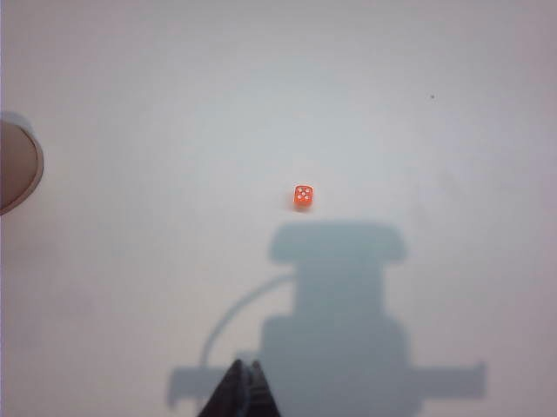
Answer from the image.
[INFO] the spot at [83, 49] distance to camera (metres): 0.31
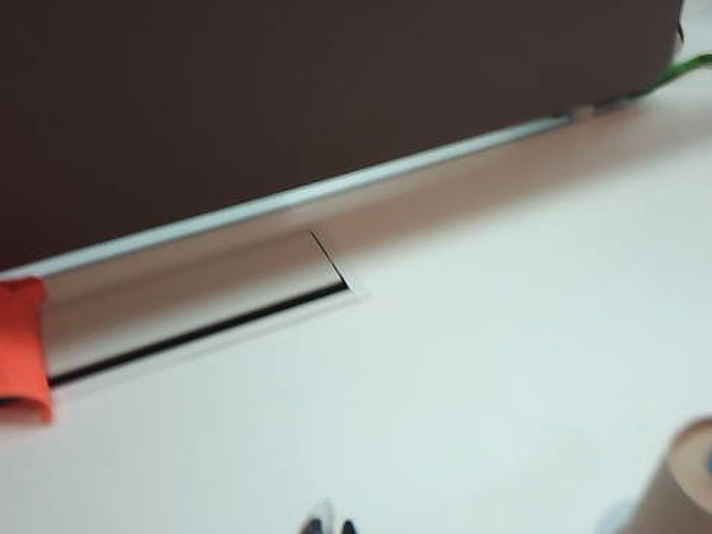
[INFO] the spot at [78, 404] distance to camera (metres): 0.43
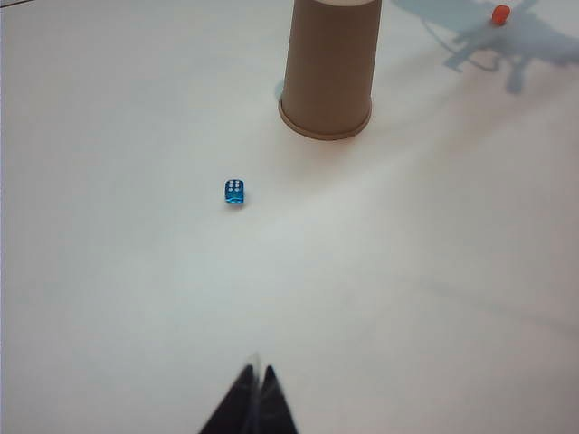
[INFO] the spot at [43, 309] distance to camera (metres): 0.22
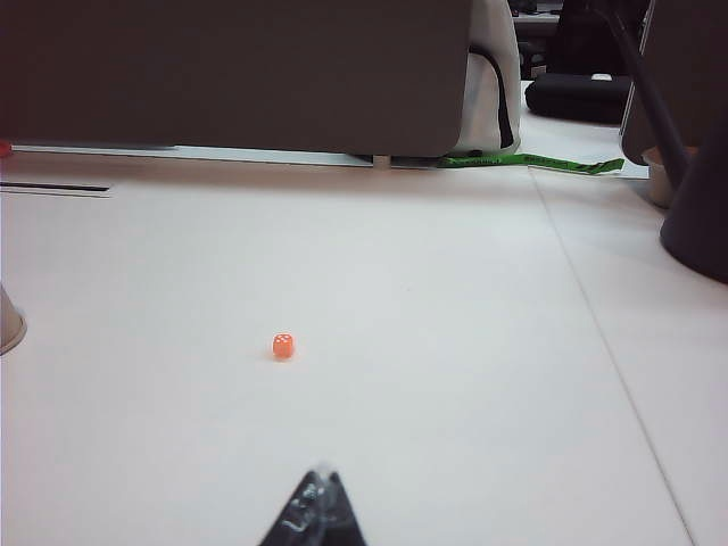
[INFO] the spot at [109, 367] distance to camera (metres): 0.34
